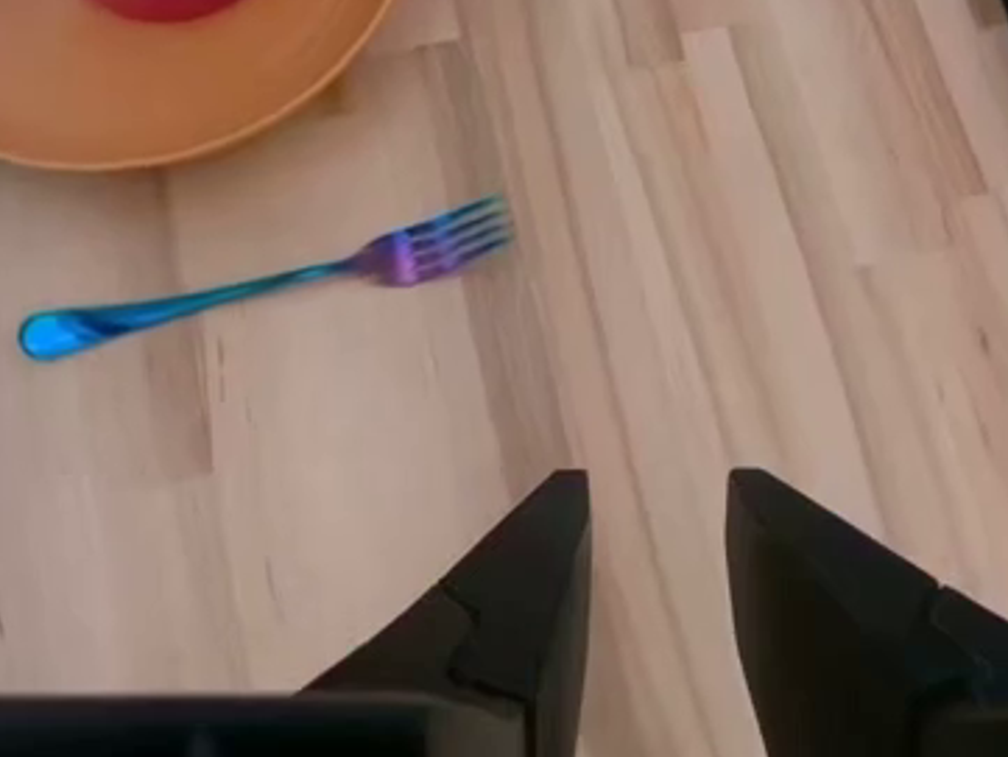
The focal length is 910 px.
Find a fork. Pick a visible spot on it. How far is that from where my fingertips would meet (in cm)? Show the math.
Where the fingertips would meet: pixel (672, 508), depth ≈ 10.9 cm
Fork: pixel (434, 247), depth ≈ 37.7 cm
Ahead = object depth - fingertip depth = 37.7 - 10.9 = 26.8 cm
Right of the fingertips ≈ -7.3 cm
Down from the fingertips ≈ -6.2 cm
Straight-line distance = √(ahead² + right² + down²) = √(26.8² + (-7.3)² + (-6.2)²) = 28.5 cm
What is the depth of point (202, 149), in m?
0.35
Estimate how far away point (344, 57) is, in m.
0.36
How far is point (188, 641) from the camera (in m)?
0.34
